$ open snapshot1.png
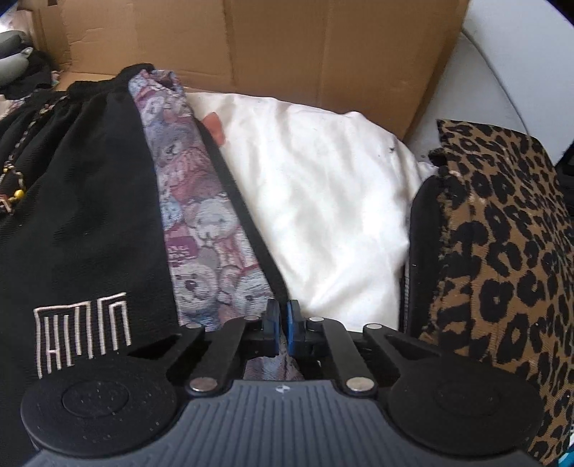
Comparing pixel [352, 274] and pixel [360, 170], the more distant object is pixel [360, 170].
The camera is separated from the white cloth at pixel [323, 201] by 213 mm.
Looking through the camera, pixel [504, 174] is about 162 mm away.
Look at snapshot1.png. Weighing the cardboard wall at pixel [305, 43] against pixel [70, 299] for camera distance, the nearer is pixel [70, 299].
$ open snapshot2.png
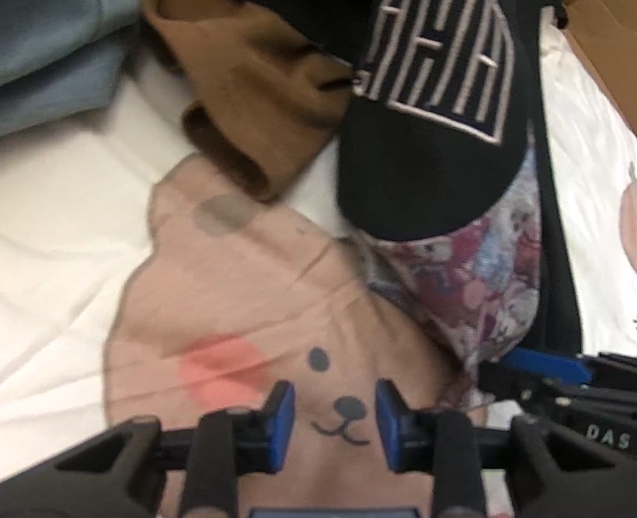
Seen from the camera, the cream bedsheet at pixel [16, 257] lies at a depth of 144 mm.
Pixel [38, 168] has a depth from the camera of 159 mm.
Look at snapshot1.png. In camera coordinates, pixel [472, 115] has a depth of 218 mm.
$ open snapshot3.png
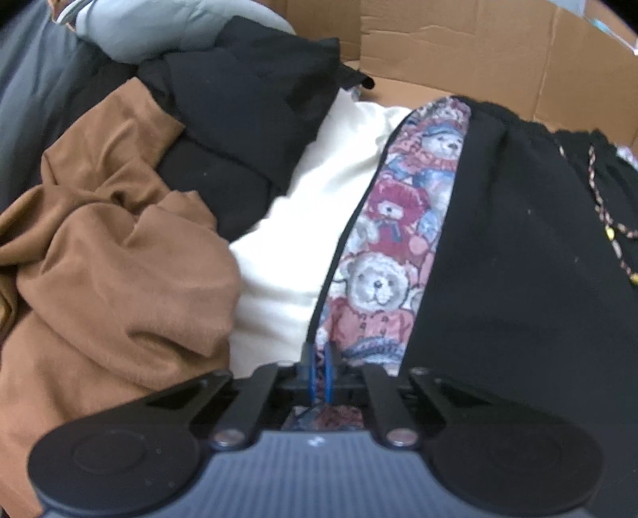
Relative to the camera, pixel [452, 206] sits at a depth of 180 mm.
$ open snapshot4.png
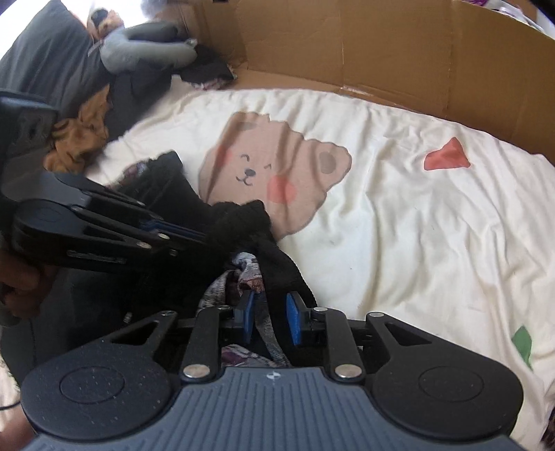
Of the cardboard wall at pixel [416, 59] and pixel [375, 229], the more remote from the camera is the cardboard wall at pixel [416, 59].
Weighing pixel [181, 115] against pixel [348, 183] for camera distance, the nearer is pixel [348, 183].
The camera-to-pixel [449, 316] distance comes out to 175 mm.
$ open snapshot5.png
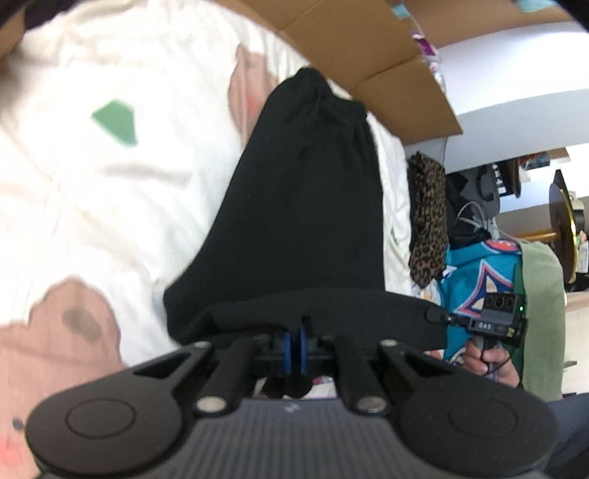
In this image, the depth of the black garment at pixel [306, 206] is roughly 343 mm.
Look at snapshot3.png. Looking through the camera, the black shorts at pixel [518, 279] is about 165 mm away.
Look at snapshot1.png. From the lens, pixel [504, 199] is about 146 mm away.
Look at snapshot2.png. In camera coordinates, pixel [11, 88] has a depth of 141 mm.
